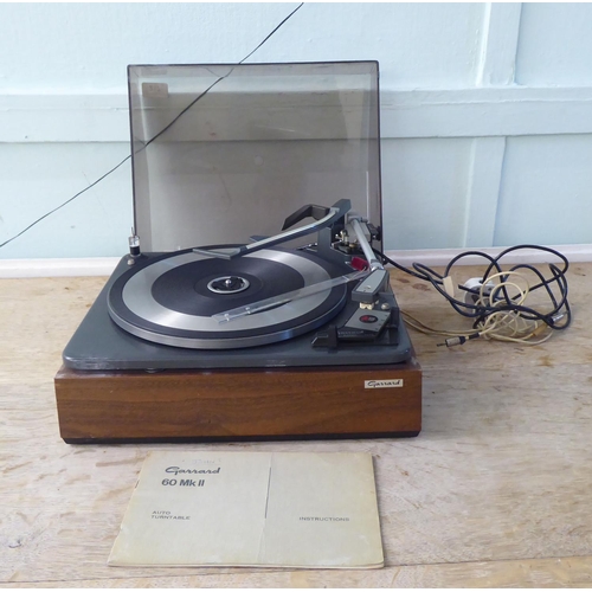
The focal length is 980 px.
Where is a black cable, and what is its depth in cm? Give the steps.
Location: (504, 298)
Edge pixels: (374, 251), (566, 296)
Size in pixels = sqrt((566 - 374)^2 + (296 - 251)^2) = 197 px
True size: about 26.5 cm
Depth = focal length * true size / size in pixels = 980 * 26.5 / 197 = 131.8 cm
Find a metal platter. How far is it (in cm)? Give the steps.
Location: (222, 289)
Edge pixels: (108, 303), (345, 291)
Size in pixels = sqrt((345 - 108)^2 + (303 - 291)^2) = 237 px
True size: about 27.0 cm
Depth = focal length * true size / size in pixels = 980 * 27.0 / 237 = 111.6 cm
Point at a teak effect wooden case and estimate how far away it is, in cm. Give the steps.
Location: (237, 404)
Edge pixels: (59, 407), (418, 400)
Size in pixels = sqrt((418 - 59)^2 + (407 - 400)^2) = 359 px
True size: about 38.3 cm
Depth = focal length * true size / size in pixels = 980 * 38.3 / 359 = 104.6 cm
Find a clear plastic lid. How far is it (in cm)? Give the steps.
Location: (249, 147)
Edge pixels: (133, 168), (377, 123)
Size in pixels = sqrt((377 - 133)^2 + (168 - 123)^2) = 248 px
True size: about 35.0 cm
Depth = focal length * true size / size in pixels = 980 * 35.0 / 248 = 138.3 cm
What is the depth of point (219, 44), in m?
1.379
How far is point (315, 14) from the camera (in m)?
1.369
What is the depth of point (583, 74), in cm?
142.8
